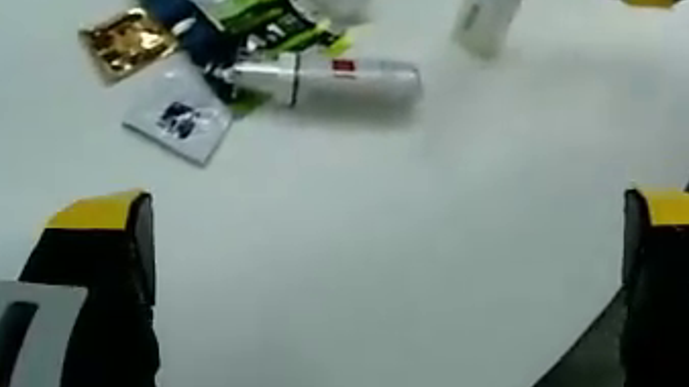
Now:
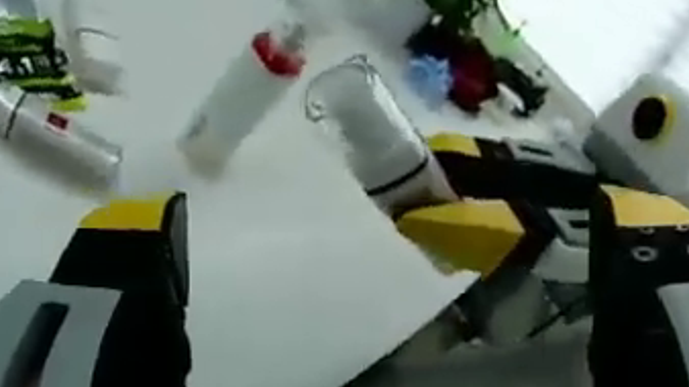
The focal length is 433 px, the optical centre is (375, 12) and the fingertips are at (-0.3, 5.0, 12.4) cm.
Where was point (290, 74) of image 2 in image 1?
out of view
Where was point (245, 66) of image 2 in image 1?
out of view
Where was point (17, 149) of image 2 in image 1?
[308, 113]
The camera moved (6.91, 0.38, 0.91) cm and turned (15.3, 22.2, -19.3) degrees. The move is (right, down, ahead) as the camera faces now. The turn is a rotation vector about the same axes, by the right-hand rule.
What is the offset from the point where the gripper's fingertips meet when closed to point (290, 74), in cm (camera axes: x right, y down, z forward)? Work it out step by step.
In image 1: out of view, so can't triangulate
Depth by eye: about 31.3 cm
Right of the camera: about -6.3 cm
Down from the camera: about 4.6 cm
From the fingertips = (right, down, depth) - fingertips = (-6.3, 4.6, 31.3) - (-0.3, 5.0, 12.4) = (-6.0, -0.4, 18.9) cm
Between the fingers? no
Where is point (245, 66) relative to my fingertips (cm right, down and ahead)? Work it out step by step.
In image 1: out of view, so can't triangulate
Depth by eye: about 31.0 cm
Right of the camera: about -9.7 cm
Down from the camera: about 4.0 cm
From the fingertips = (right, down, depth) - fingertips = (-9.7, 4.0, 31.0) - (-0.3, 5.0, 12.4) = (-9.4, -1.0, 18.6) cm
Between the fingers? no
